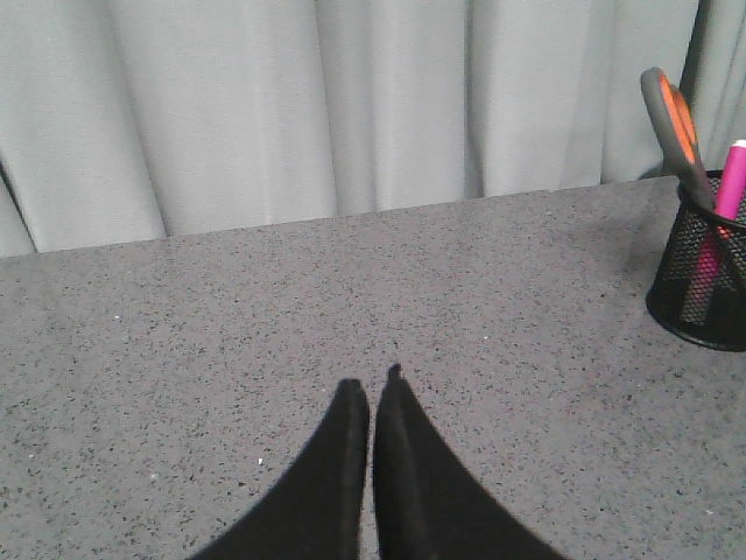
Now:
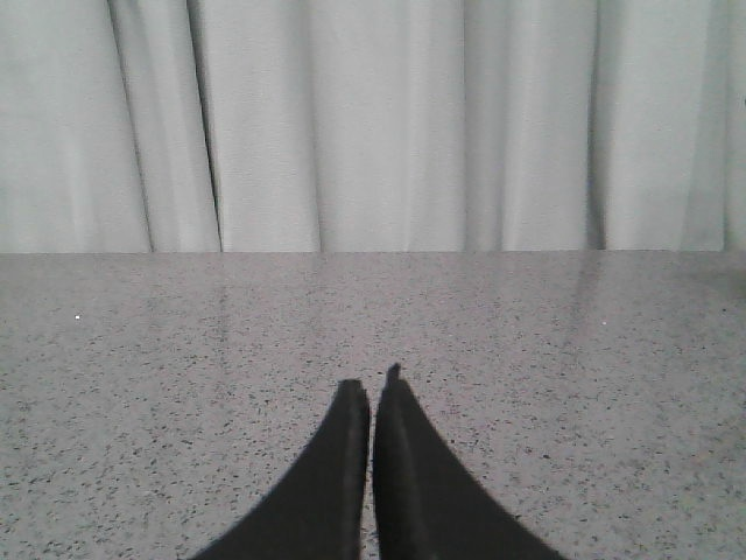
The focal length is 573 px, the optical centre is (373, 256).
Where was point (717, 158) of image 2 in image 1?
[599, 91]
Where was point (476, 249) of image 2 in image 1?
[348, 209]
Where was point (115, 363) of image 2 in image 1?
out of view
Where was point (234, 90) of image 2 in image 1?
out of view
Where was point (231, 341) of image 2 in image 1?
[55, 448]
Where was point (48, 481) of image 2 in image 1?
out of view
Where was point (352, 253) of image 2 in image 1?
[205, 238]
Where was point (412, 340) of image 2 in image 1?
[279, 407]
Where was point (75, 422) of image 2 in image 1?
out of view
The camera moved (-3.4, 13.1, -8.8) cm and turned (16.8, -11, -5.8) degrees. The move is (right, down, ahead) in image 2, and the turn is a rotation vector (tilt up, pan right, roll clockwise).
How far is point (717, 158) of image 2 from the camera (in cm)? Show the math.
Same point in image 1: (599, 91)
Lens distortion: small
Without the rotation = (599, 91) rotated by (-16.8, 11, 5.8) degrees = (736, 287)
Parallax in y = 287 - 158 = 129 px
Pixels from centre = 287 - 256 = 31 px
Depth = (focal length · move down - pixels from centre · move ahead) / parallax = (573 · 13.1 - 31 · (-8.8)) / 129 = (7506.3 - (-272.8)) / 129 = 7779.1 / 129 = 60.3 cm
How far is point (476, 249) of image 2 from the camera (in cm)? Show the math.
Same point in image 1: (348, 209)
Lens distortion: small
Without the rotation = (348, 209) rotated by (-16.8, 11, 5.8) degrees = (456, 383)
Parallax in y = 383 - 249 = 134 px
Pixels from centre = 383 - 256 = 127 px
Depth = (focal length · move down - pixels from centre · move ahead) / parallax = (573 · 13.1 - 127 · (-8.8)) / 134 = (7506.3 - (-1117.6)) / 134 = 8623.9 / 134 = 64.4 cm
